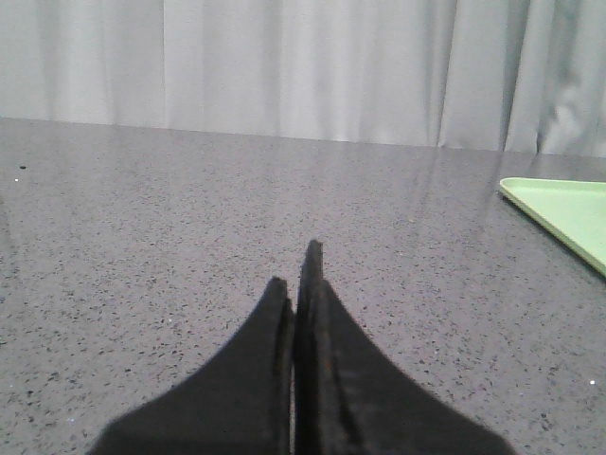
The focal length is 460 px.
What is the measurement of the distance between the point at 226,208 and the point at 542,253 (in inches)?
11.10

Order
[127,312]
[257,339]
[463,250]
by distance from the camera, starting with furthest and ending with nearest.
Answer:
1. [463,250]
2. [127,312]
3. [257,339]

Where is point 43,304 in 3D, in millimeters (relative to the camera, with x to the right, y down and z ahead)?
(-156, 59, 280)

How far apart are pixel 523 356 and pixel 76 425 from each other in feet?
0.75

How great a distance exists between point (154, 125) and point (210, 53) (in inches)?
5.78

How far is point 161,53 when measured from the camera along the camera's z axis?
0.70 m

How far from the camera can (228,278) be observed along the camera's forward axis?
322 mm

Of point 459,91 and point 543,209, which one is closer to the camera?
point 543,209

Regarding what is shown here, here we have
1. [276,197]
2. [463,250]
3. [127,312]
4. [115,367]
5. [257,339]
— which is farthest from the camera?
[276,197]

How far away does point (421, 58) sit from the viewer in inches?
28.03

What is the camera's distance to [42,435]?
0.634 ft

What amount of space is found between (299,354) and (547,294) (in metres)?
0.29

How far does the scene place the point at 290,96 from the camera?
2.397ft

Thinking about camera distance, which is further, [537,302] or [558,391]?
[537,302]

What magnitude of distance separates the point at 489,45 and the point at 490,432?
2.421 ft

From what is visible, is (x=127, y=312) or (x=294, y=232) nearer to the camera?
(x=127, y=312)

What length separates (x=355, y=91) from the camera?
0.73 metres

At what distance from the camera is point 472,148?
2.490 ft

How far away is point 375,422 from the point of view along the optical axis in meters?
0.06

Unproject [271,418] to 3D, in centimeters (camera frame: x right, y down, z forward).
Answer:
(-0.4, 2.8, 6.2)

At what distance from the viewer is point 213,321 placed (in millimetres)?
274

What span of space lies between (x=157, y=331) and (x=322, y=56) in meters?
0.55

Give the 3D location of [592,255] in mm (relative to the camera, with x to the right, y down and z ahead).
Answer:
(225, 38, 365)
